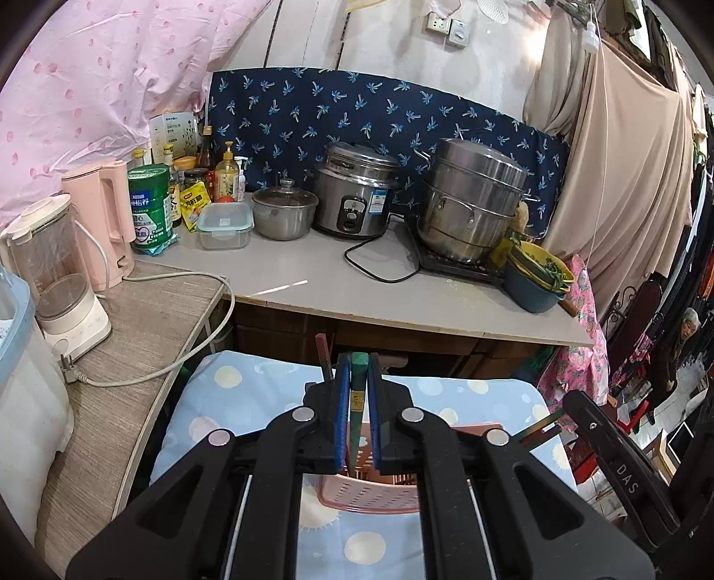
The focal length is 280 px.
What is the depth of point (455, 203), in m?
0.644
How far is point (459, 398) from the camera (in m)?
0.447
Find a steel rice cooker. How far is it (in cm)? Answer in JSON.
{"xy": [357, 192], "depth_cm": 70.9}
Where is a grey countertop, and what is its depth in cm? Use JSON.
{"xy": [313, 277], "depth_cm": 61.7}
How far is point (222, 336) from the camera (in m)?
0.668
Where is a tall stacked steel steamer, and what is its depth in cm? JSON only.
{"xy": [473, 201], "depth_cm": 62.8}
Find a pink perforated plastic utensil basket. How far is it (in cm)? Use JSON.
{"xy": [371, 498], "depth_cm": 22.4}
